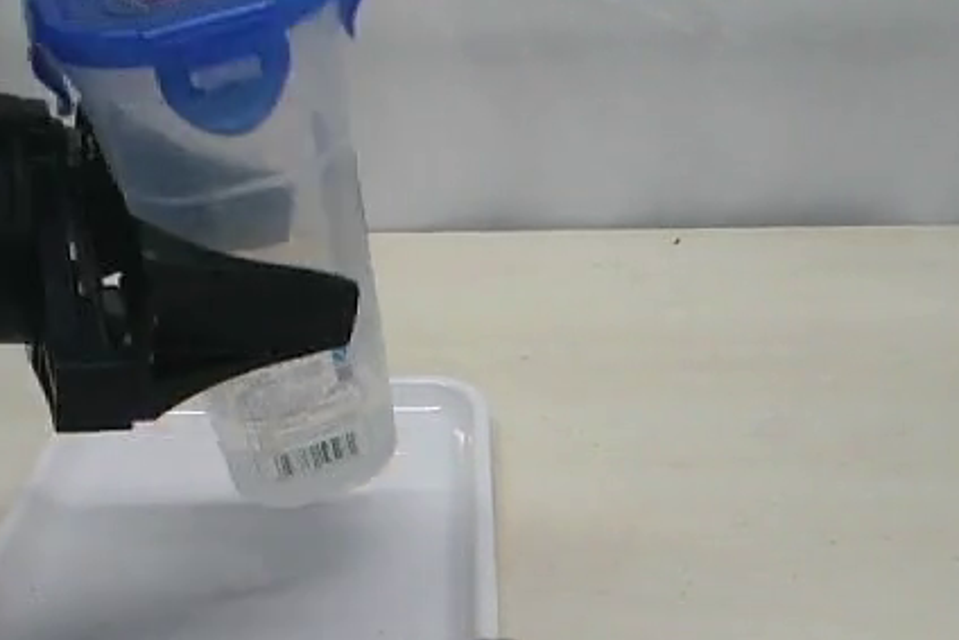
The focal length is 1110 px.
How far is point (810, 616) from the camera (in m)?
0.403
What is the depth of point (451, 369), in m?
0.555
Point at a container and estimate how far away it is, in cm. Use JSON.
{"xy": [204, 73], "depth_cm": 25.9}
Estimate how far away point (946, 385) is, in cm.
53.0
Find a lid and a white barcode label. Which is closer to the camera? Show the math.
Lid: at (98, 16), depth ≈ 25.9 cm
White barcode label: at (308, 457), depth ≈ 35.4 cm
Compare the depths: 25.9 < 35.4
Answer: lid
